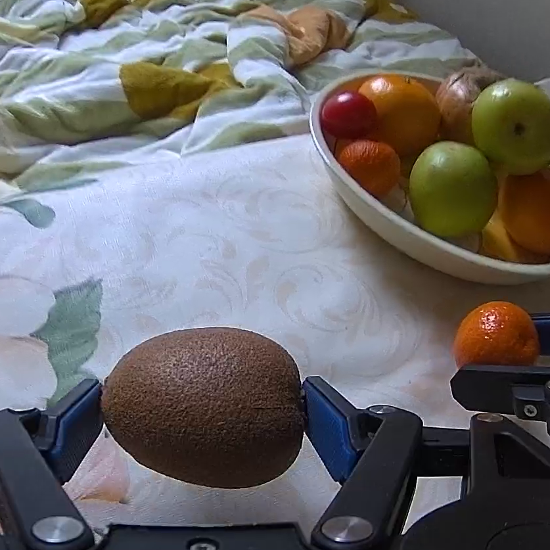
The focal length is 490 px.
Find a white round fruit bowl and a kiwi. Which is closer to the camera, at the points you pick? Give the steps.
White round fruit bowl: pixel (457, 261), depth: about 20.9 cm
Kiwi: pixel (204, 407), depth: about 12.4 cm
Depths: 12.4 < 20.9
Closer: kiwi
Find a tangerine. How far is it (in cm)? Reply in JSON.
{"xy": [497, 332], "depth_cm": 16.4}
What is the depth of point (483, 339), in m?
0.167
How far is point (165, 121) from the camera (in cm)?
63.3
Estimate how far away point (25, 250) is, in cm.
24.6
